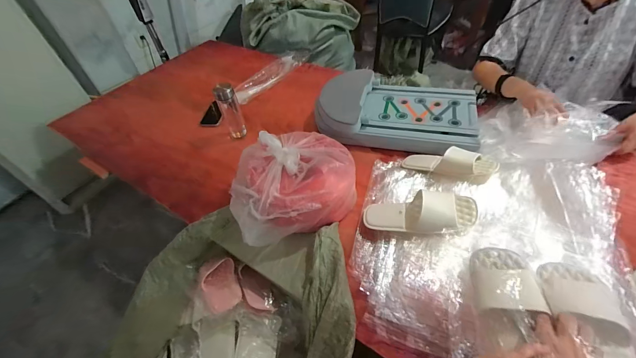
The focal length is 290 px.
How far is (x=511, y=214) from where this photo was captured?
63.9 centimetres

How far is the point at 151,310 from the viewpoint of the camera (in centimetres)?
66.1

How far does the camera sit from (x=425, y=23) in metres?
1.567

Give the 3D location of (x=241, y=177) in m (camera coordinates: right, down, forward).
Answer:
(-0.188, -0.004, 0.711)

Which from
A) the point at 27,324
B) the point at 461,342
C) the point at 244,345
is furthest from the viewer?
the point at 27,324

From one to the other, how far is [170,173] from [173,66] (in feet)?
1.706

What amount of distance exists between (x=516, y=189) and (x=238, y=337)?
2.380ft

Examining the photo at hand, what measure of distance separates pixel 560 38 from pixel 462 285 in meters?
0.872

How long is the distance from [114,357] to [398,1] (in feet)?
6.162

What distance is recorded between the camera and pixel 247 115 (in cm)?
104.6

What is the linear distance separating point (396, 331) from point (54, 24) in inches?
76.17

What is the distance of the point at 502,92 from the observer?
943 mm

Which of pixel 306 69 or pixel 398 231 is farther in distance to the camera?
pixel 306 69

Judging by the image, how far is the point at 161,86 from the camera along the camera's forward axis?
4.284 feet

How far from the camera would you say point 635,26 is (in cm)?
80.8

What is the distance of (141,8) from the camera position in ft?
4.652

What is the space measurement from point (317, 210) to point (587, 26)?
0.973m

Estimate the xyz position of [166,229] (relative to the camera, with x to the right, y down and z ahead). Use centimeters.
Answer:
(-69.1, 23.0, 131.5)

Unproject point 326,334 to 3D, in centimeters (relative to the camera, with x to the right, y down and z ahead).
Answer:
(1.7, 30.8, 57.2)

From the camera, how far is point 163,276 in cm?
74.5

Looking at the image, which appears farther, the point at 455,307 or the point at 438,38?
the point at 438,38

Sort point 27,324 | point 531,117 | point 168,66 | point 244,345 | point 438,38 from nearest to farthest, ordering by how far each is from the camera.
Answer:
point 244,345
point 531,117
point 27,324
point 168,66
point 438,38

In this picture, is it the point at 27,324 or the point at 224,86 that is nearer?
the point at 224,86
